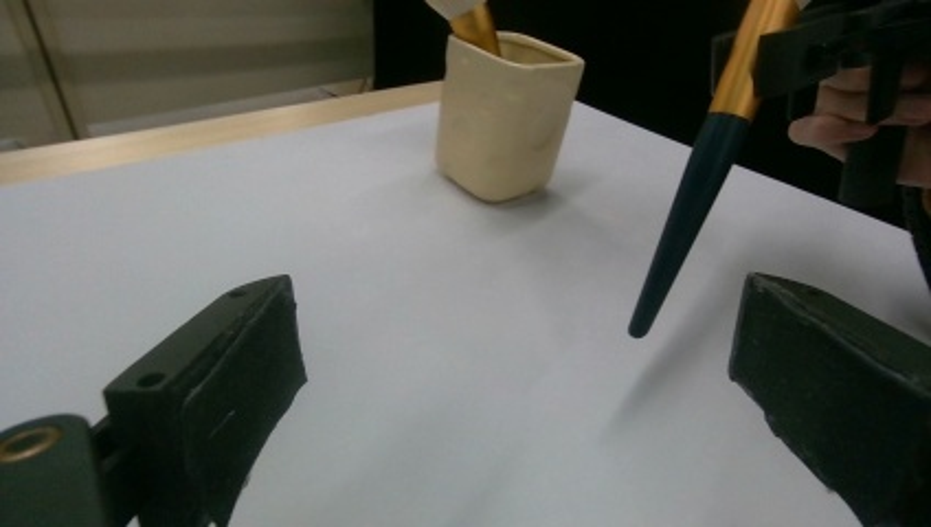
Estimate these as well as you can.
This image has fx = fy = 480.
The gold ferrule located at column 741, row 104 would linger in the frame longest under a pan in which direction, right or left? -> Right
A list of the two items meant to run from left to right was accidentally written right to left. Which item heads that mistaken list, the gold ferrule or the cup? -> The gold ferrule
